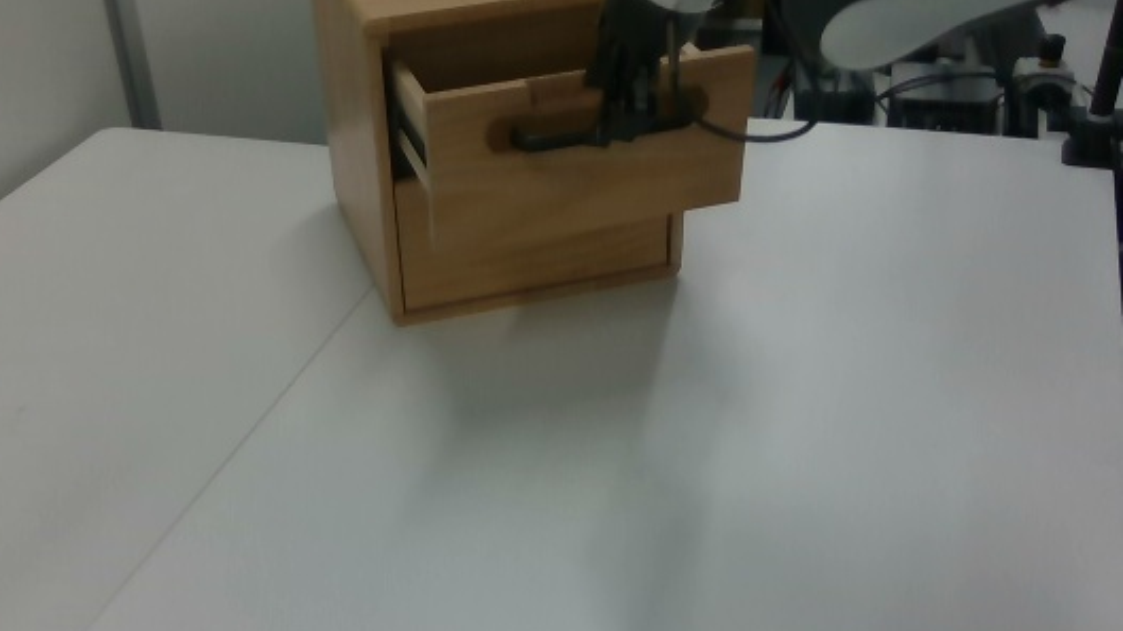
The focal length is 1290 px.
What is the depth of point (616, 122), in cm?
100.0
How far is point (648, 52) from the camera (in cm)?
96.4
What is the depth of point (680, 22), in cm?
93.5
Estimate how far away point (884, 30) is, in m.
0.797
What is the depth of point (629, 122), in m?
1.002
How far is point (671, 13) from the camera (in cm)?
94.1
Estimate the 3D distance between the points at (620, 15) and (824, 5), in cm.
19.0
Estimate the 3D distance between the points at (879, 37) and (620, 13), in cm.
21.4
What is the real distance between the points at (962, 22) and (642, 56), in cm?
24.0
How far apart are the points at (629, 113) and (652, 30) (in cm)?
6.5
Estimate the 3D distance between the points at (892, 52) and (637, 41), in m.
0.206
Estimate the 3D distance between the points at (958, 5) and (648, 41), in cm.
23.3
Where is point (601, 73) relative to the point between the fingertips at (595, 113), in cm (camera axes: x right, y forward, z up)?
0.5, -0.5, 3.3
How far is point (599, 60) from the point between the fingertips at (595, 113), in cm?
4.4
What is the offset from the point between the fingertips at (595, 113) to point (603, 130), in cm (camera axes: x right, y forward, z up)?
-0.1, -6.8, -3.1
